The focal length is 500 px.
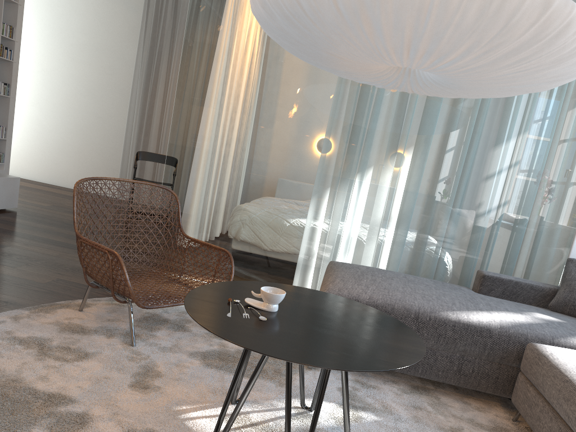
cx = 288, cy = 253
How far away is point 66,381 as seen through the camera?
6.29 ft

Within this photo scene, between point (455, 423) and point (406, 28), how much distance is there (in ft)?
5.36

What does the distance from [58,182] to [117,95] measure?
1540mm

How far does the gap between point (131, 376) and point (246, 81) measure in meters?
2.21

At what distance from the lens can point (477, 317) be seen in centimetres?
243

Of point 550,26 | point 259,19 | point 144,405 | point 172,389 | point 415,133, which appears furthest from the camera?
point 415,133

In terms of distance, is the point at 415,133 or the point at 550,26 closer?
the point at 550,26

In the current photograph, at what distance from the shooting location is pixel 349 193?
3.46 metres

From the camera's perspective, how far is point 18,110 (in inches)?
281

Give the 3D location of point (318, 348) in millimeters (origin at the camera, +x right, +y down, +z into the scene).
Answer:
(91, 283, 1478)

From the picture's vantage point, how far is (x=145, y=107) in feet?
21.4

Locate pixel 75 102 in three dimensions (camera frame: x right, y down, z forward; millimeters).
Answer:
(-2992, -2124, 7008)

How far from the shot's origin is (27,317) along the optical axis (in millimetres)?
2431

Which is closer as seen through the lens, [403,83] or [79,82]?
[403,83]

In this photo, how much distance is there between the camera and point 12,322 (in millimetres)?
2344

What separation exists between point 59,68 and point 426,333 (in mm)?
6685

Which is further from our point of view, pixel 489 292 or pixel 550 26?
pixel 489 292

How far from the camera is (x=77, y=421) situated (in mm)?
1680

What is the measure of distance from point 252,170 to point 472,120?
1.51 metres

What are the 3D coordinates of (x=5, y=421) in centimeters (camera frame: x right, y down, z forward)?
(-91, 54, 160)

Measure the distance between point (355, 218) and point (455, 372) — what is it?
1.40 m

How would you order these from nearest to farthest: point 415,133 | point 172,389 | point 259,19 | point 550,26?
point 550,26
point 172,389
point 259,19
point 415,133

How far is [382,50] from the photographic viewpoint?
1.84 m
